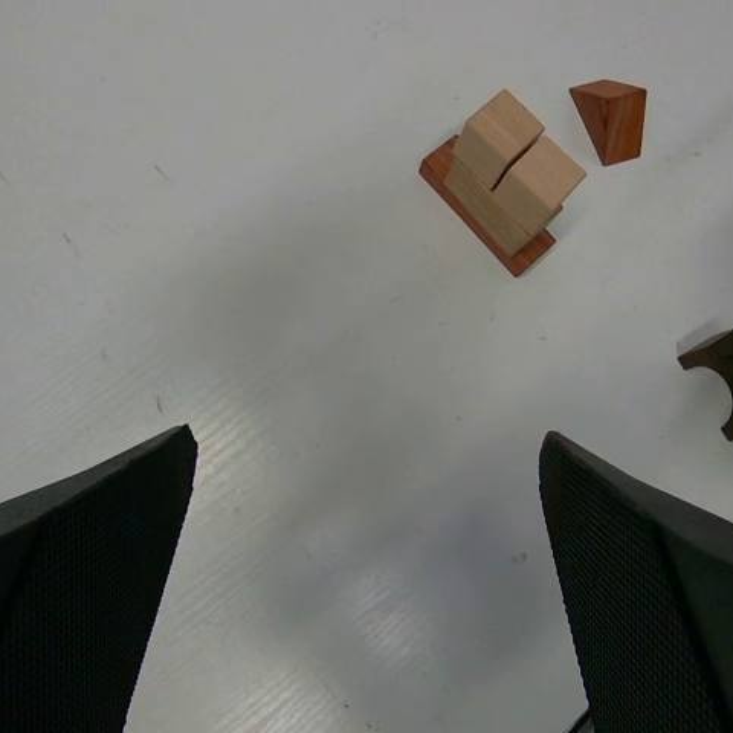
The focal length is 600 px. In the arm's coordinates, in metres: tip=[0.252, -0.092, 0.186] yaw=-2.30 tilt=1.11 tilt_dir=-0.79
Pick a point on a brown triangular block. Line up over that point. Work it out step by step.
Brown triangular block: at (611, 107)
Spot straight below the gripper: (335, 475)
Gap right in the picture ≈ 0.162 m
Gap up in the picture ≈ 0.225 m
Picture right, in the arm's axes = (cos(yaw), sin(yaw)) = (cos(-2.30), sin(-2.30)) = (-0.666, -0.746)
Picture up, in the arm's axes = (-sin(yaw), cos(yaw)) = (0.746, -0.666)
Move = gap right × picture right + gap up × picture up = 0.162 × (-0.666, -0.746) + 0.225 × (0.746, -0.666) = (0.060, -0.271) m
Goal = tip + move = (0.252, -0.092) + (0.060, -0.271) = (0.312, -0.363) m
Length of the move = √(0.060² + (-0.271)²) = 0.278 m
Lined up already (within 0.02 m)? 0.278 ≥ 0.02, so no
